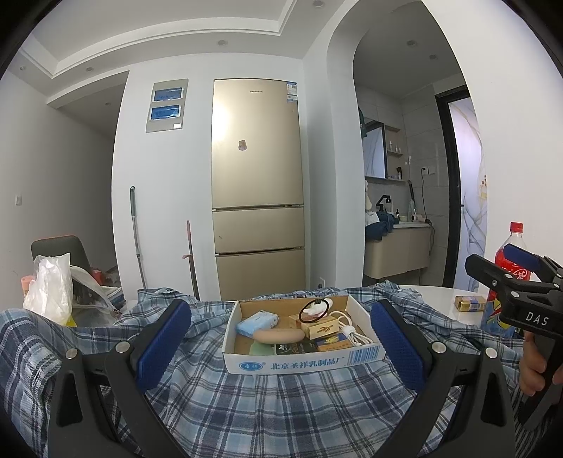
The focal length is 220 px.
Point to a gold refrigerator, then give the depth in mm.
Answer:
(258, 211), 1189 mm

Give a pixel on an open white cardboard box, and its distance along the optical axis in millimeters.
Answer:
[302, 362], 256 millimeters

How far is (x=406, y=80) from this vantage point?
1.520m

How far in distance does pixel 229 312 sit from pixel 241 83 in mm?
1262

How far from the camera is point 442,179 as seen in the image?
5.304 feet

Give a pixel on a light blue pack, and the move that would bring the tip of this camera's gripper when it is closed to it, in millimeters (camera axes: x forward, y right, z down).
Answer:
(257,322), offset (232, -43, 117)

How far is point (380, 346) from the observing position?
0.261 metres

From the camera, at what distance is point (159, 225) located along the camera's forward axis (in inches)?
59.52

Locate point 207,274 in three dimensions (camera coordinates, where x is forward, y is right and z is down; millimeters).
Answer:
(1653, -594, 294)

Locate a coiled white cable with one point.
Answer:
(352, 329)

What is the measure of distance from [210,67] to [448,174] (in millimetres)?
2402

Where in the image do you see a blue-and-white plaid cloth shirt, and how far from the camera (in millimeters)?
[246, 404], 202 millimeters

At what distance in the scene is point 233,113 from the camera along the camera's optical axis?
42.40 inches

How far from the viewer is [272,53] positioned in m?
1.490

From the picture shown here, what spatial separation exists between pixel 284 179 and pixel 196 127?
931 mm

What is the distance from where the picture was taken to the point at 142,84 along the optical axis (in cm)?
126.9

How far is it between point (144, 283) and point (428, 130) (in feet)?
10.017

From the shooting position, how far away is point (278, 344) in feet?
0.956

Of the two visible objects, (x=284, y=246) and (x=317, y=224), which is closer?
(x=284, y=246)

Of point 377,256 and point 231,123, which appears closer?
point 231,123

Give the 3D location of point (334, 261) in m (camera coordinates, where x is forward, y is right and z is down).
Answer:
(1.470, 0.364, 0.164)

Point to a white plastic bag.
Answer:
(50, 289)
